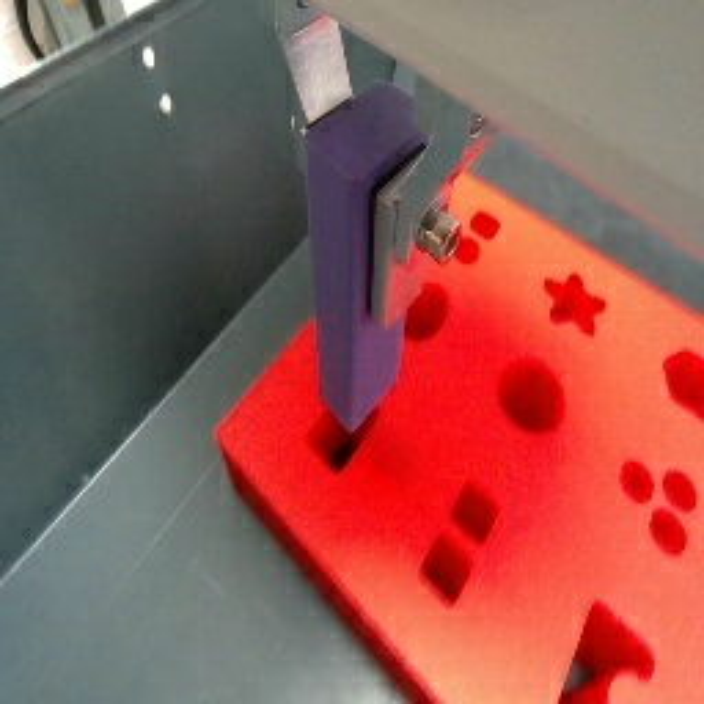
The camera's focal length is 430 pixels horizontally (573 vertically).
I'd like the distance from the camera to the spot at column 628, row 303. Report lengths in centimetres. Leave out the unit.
26.2
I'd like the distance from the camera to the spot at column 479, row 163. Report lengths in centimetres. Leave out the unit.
35.9
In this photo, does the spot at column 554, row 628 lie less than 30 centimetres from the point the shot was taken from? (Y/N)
Y
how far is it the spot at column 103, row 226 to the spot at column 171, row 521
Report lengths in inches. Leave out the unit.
5.1
